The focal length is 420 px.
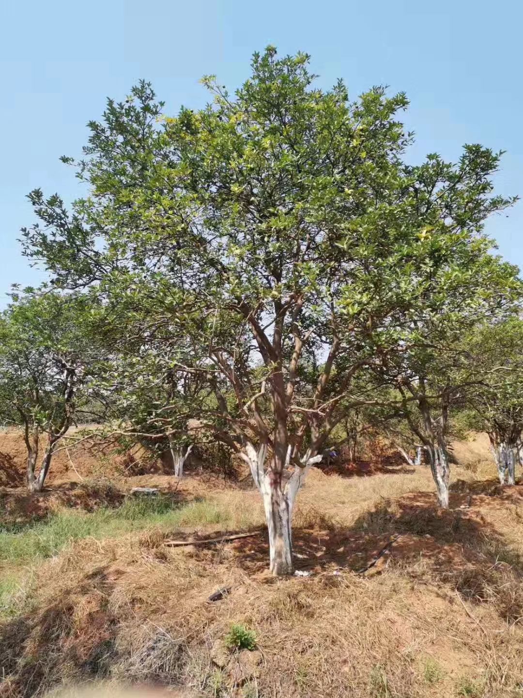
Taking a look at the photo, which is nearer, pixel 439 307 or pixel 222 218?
pixel 439 307

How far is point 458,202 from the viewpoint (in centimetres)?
756

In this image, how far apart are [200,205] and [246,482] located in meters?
22.2

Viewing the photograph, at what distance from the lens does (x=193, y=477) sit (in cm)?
2514

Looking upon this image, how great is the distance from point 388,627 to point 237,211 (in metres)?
6.66

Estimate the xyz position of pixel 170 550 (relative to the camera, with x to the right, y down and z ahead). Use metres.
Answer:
(-2.01, 4.45, 9.38)

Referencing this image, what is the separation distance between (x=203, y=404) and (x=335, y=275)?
3687mm

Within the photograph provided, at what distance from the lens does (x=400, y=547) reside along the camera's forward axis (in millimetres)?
9461

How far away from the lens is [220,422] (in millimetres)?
9359

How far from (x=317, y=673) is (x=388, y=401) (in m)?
4.71

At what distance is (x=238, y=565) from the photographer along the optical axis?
354 inches

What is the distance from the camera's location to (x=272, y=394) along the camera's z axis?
8969 mm

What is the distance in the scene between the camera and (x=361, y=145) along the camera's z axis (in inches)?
293

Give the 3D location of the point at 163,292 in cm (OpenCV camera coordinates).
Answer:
(-159, -91, 686)

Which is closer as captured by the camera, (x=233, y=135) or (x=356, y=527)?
(x=233, y=135)

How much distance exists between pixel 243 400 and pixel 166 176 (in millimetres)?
4300

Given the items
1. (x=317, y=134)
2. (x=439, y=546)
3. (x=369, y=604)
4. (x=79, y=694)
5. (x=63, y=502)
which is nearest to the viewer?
(x=79, y=694)

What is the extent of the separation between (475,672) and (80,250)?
347 inches

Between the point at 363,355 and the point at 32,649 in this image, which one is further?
the point at 363,355

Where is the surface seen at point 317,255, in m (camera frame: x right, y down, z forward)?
(1.12, -1.88, 8.52)

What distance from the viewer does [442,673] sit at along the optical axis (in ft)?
17.1

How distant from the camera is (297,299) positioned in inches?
318

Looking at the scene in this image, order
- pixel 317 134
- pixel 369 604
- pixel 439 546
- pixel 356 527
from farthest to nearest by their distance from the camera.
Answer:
pixel 356 527, pixel 439 546, pixel 317 134, pixel 369 604
